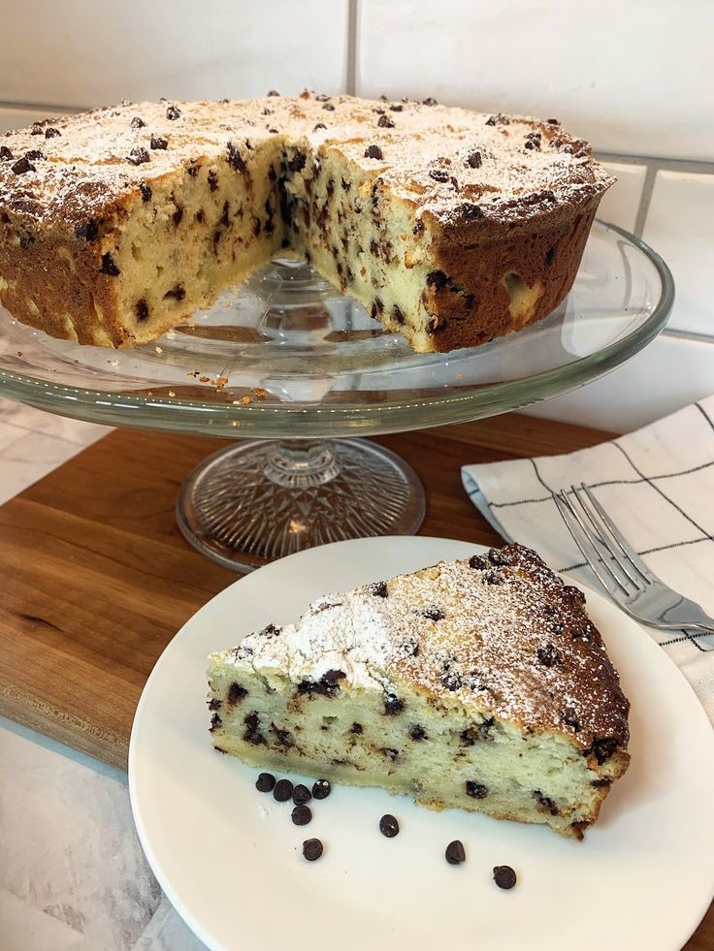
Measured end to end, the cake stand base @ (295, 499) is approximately 10.2 centimetres.
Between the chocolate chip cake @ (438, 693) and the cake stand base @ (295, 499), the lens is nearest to the chocolate chip cake.
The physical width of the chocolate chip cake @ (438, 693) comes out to 7.5 centimetres.
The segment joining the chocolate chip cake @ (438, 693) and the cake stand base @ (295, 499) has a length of 15.5 centimetres.
